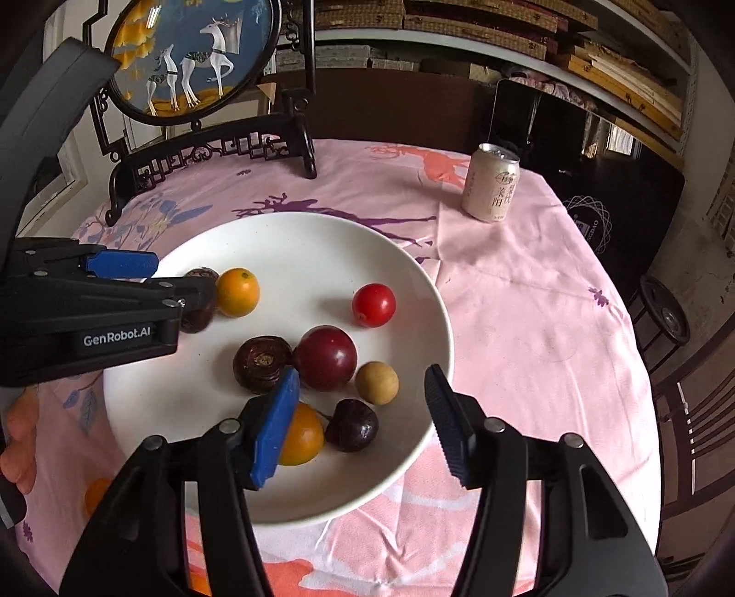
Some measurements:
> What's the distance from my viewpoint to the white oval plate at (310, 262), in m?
Approx. 0.248 m.
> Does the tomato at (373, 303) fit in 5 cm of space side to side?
Yes.
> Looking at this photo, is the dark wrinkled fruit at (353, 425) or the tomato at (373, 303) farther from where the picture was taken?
The tomato.
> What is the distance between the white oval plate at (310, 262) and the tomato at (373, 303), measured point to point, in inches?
Approx. 3.4 in.
